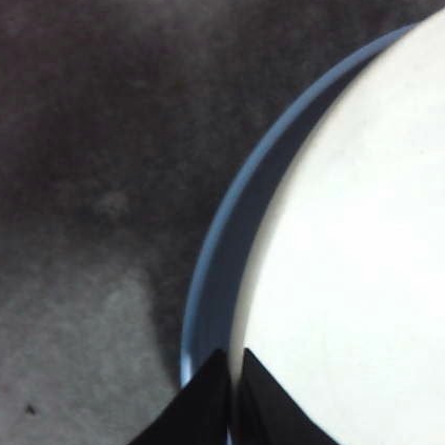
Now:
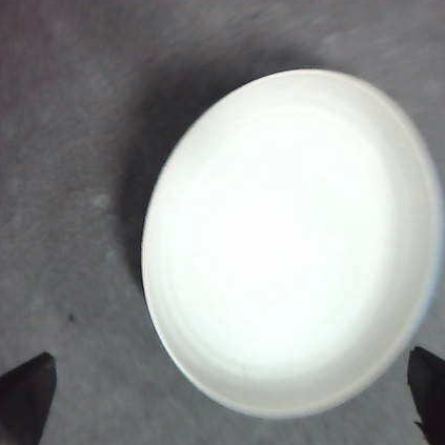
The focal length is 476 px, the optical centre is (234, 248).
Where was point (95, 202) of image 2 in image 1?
[96, 204]
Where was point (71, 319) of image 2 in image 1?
[29, 410]
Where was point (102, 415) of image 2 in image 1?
out of view
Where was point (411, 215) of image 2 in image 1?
out of view
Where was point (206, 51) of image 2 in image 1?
out of view
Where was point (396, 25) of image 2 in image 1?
out of view
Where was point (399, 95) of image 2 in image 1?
out of view
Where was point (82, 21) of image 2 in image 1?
out of view
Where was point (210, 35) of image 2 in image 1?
out of view
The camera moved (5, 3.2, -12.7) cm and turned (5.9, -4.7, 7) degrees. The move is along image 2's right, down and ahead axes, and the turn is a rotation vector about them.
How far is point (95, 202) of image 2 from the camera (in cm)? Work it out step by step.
Same point in image 1: (96, 204)
Lens distortion: small
Without the rotation = (96, 204) rotated by (-5.9, 4.7, -7) degrees = (136, 268)
Shift in y = 268 - 202 = 66 px
Pixels from centre = 268 - 248 = 20 px
Depth = (focal length · move down - pixels from centre · move ahead) / shift = (476 · 3.2 - 20 · (-12.7)) / 66 = (1523.2 - (-254)) / 66 = 1777.2 / 66 = 26.9 cm
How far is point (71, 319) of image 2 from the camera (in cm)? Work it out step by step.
Same point in image 1: (29, 410)
Lens distortion: small
Without the rotation = (29, 410) rotated by (-5.9, 4.7, -7) degrees = (90, 483)
Shift in y = 483 - 319 = 164 px
Pixels from centre = 483 - 248 = 235 px
Depth = (focal length · move down - pixels from centre · move ahead) / shift = (476 · 3.2 - 235 · (-12.7)) / 164 = (1523.2 - (-2984.5)) / 164 = 4507.7 / 164 = 27.5 cm
